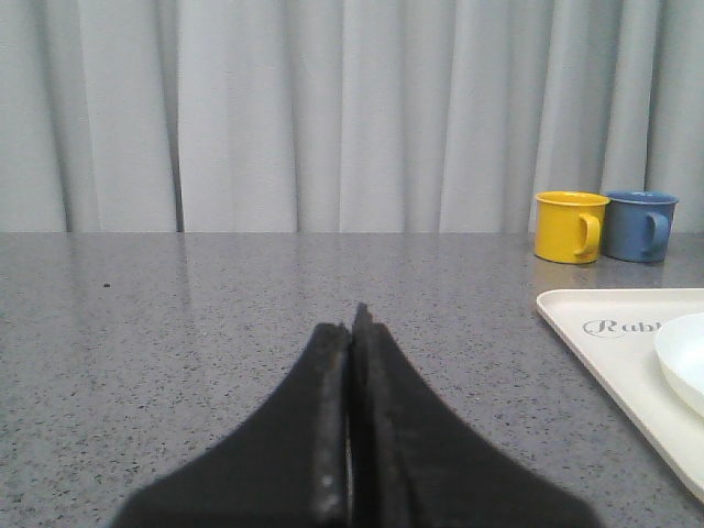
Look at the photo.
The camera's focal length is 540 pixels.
Q1. In this image, which is closer: the surface at column 457, row 397 or the surface at column 133, row 164?
A1. the surface at column 457, row 397

Q2. How far is the surface at column 649, row 348 from where the picture was taken?
A2. 387 millimeters

Q3. What is the depth value of the surface at column 191, row 193?
A3. 709 millimeters

Q4. Figure out whether the surface at column 482, row 196 or the surface at column 482, row 397 is nearer the camera.
A4. the surface at column 482, row 397

Q5. I'd like the distance from the camera to the surface at column 563, row 161.
A5. 707 millimeters

Q6. What is the direct line distance between the surface at column 133, row 164 and the surface at column 457, row 397?
A6. 538 millimeters

